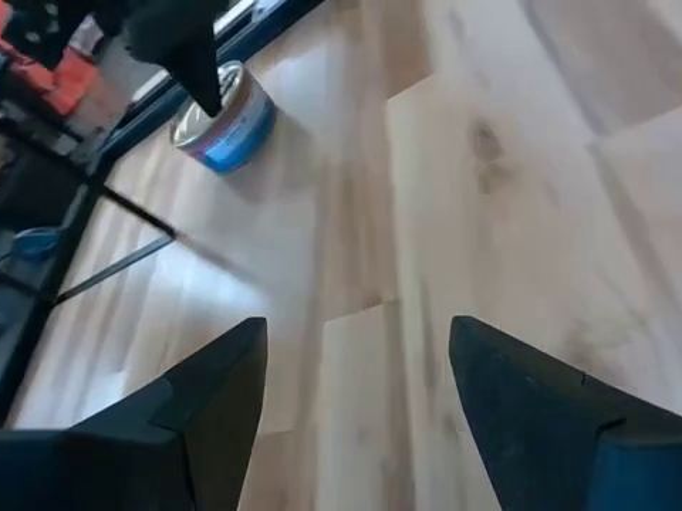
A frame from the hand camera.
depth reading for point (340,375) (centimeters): 20.6
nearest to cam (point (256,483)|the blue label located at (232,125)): point (256,483)
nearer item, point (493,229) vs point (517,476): point (517,476)
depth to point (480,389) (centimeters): 9.0
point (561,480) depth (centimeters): 6.7
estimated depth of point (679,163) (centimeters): 16.5
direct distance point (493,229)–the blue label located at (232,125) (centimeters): 23.2
